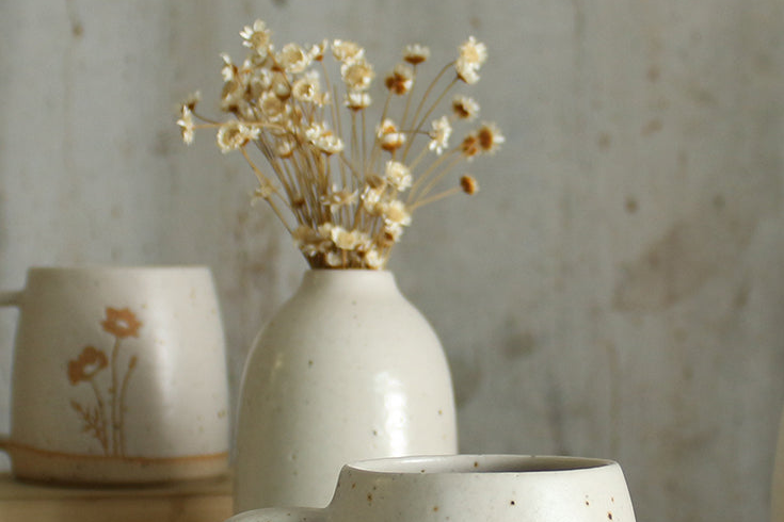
<question>How distant is the dried flower bouquet seen at 339,143 from the ceramic vase seen at 323,426? Give it in metres.</question>
<answer>0.10</answer>
